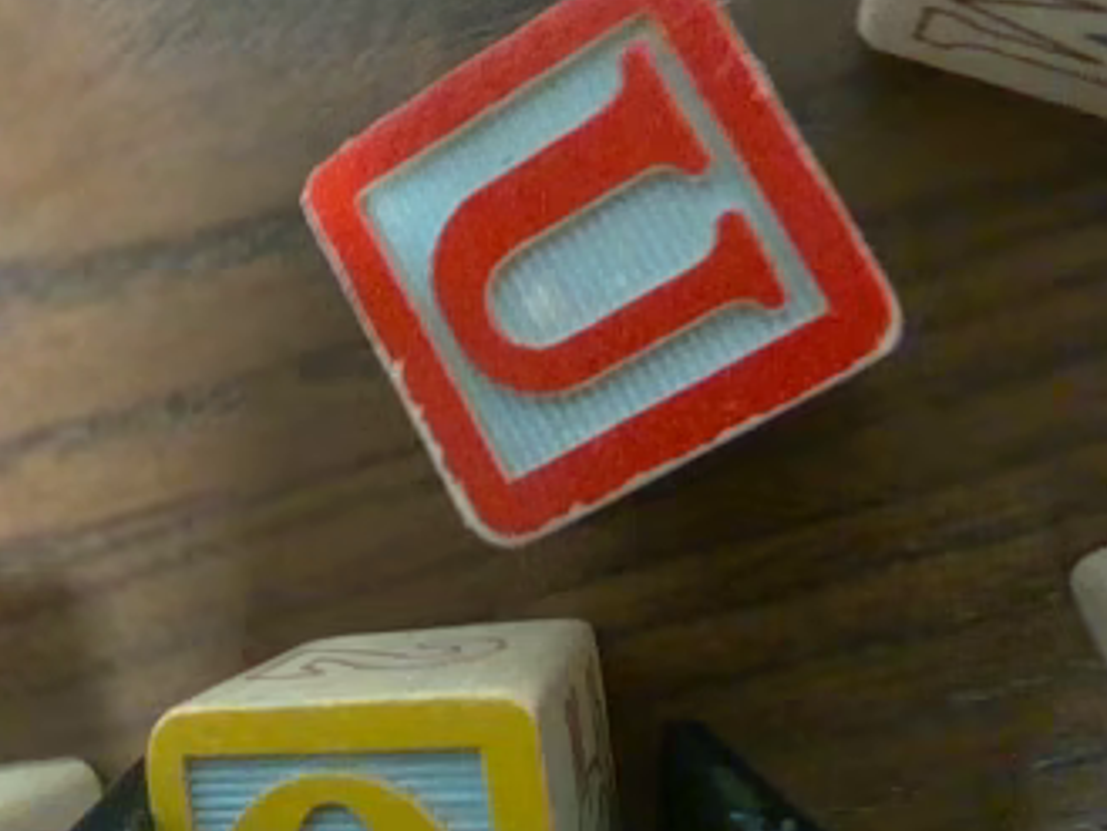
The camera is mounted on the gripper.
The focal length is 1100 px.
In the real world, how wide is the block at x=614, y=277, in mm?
roughly 30mm
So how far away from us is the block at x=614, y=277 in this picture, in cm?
roughly 7.1cm
